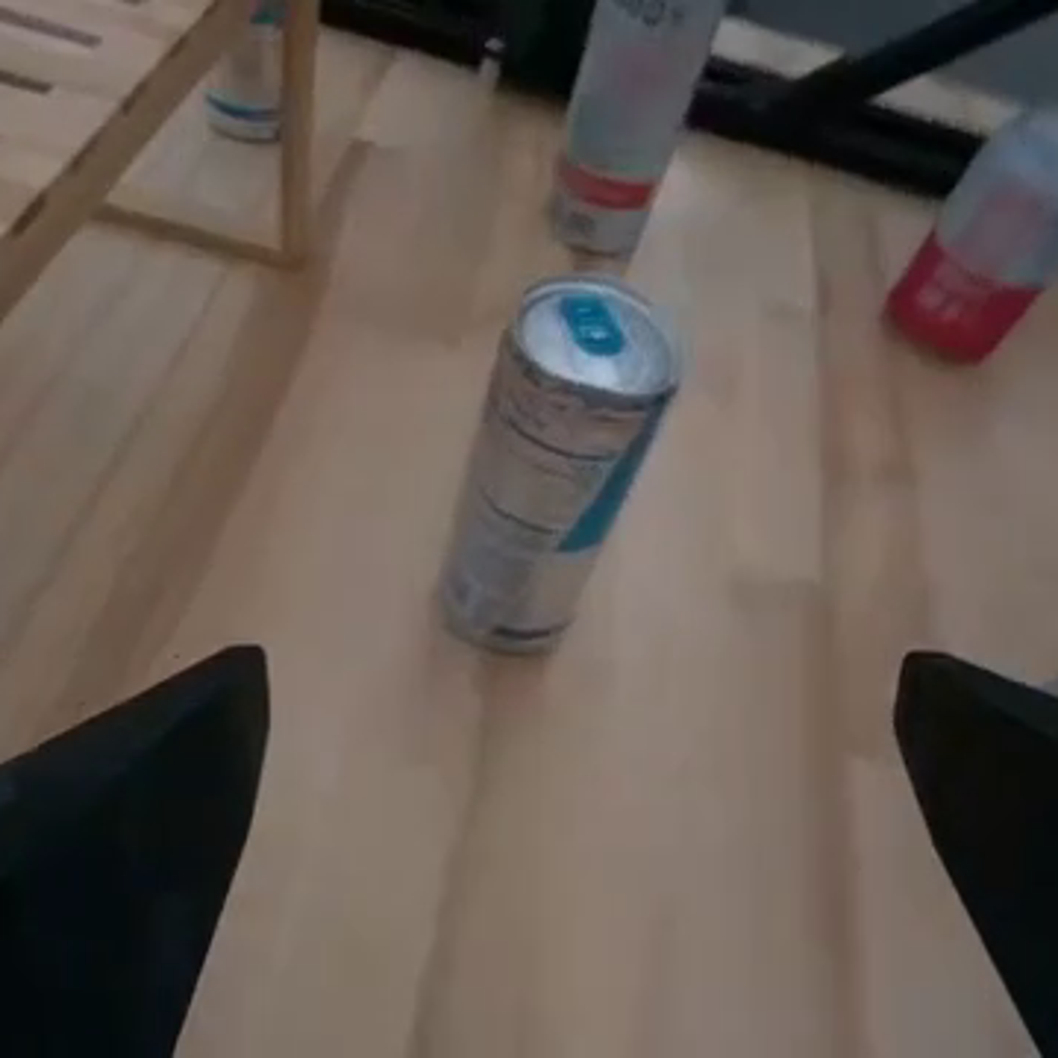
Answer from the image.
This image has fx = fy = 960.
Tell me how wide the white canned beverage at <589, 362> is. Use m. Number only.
0.048
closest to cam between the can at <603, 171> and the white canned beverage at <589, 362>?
white canned beverage
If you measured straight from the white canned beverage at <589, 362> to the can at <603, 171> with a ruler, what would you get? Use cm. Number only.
25.9
